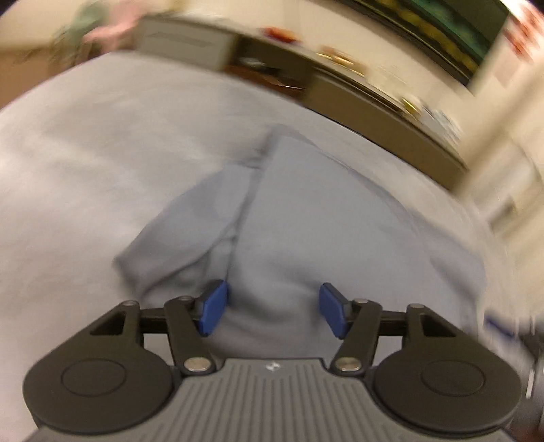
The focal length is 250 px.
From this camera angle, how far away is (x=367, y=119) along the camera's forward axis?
121.4cm

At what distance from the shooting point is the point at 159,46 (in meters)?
1.096

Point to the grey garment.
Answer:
(306, 221)

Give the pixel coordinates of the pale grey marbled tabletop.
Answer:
(85, 153)

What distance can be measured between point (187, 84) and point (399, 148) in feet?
4.398

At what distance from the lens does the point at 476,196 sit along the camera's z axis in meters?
1.457

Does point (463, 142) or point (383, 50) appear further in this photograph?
point (463, 142)

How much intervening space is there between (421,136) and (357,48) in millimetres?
678

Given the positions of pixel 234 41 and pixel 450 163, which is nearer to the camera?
pixel 234 41

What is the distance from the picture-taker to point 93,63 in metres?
0.277

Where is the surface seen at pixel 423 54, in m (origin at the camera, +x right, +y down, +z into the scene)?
(0.962, -1.124, 1.092)

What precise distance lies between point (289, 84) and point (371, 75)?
56.5cm

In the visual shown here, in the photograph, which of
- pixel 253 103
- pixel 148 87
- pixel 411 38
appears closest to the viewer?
pixel 148 87

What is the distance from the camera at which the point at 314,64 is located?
115.4 cm

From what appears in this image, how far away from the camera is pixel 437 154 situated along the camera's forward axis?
1.254 m

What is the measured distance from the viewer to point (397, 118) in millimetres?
1185

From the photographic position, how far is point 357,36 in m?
1.145

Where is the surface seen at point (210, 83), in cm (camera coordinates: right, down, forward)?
(-9.8, -23.4, 34.4)

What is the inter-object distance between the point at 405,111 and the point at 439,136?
0.404m
